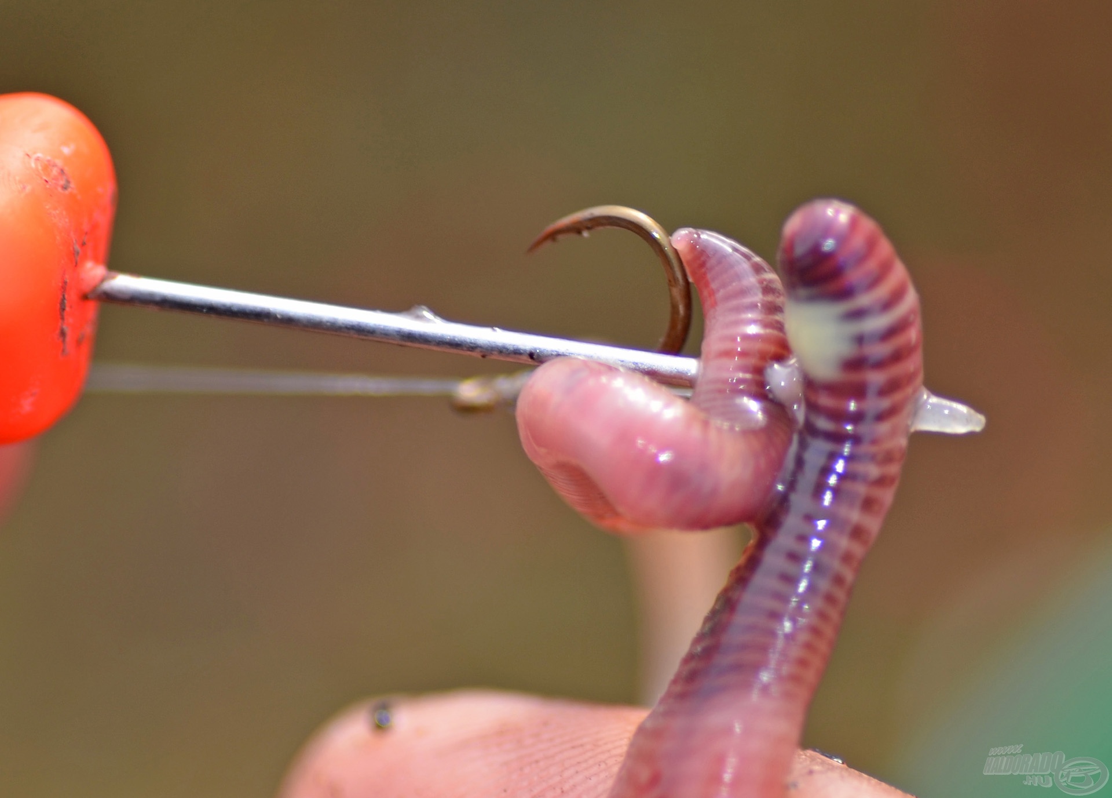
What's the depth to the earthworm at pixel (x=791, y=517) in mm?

48 mm.

